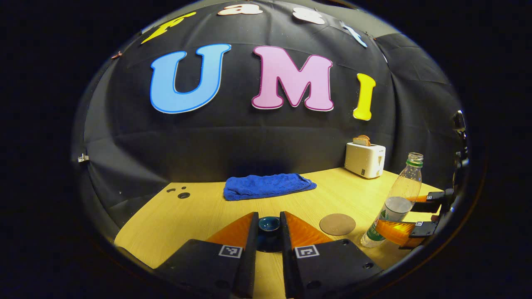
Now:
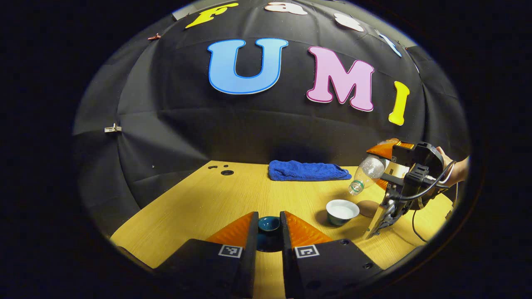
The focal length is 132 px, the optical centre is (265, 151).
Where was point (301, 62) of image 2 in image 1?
[244, 66]
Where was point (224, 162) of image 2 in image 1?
[182, 184]
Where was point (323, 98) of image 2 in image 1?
[272, 103]
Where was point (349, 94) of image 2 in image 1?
[303, 94]
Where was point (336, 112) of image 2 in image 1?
[290, 117]
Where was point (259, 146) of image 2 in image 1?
[211, 164]
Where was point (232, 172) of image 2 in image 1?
[189, 194]
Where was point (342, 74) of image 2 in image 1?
[293, 73]
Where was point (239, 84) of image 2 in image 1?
[178, 101]
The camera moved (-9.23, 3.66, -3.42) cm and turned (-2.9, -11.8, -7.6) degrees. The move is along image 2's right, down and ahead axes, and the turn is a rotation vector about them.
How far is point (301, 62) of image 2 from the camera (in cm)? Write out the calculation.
In image 1: (244, 66)
Lens distortion: too large to triangulate
Depth ≈ 40.2 cm
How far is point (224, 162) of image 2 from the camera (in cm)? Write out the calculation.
In image 1: (182, 184)
Lens distortion: too large to triangulate
Depth ≈ 63.2 cm
